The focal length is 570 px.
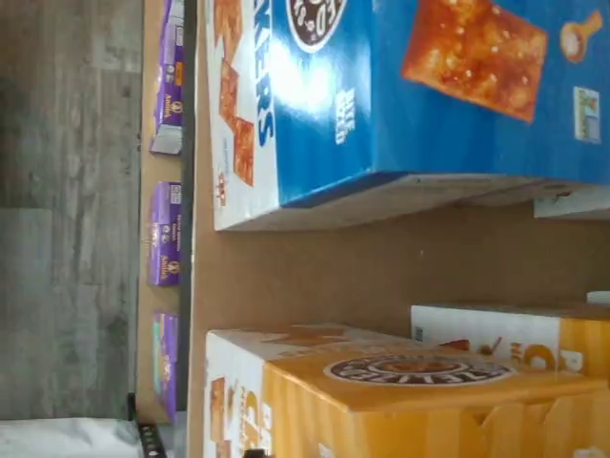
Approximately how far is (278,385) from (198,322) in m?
0.155

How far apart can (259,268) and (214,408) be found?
87 mm

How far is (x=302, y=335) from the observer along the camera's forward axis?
0.267 m

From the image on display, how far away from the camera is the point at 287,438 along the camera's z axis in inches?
6.53

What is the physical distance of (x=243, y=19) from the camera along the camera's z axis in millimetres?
243

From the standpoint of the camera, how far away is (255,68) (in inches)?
8.92

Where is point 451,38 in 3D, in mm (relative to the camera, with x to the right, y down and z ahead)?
(31, -46, 131)

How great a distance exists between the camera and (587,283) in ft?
1.353

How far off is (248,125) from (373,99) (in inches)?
4.61

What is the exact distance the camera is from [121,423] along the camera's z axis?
942 mm

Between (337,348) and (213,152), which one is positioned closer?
(337,348)

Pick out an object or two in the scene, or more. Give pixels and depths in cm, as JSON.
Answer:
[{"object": "round dark logo", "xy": [417, 368], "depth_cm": 16.3}]

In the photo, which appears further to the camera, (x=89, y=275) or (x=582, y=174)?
(x=89, y=275)

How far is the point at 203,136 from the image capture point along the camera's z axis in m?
0.329

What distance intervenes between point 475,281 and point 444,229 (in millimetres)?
40

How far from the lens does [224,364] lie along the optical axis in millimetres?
260

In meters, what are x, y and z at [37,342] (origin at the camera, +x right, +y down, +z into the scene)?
(-0.449, 0.167, 0.944)

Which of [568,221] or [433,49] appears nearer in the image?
[433,49]
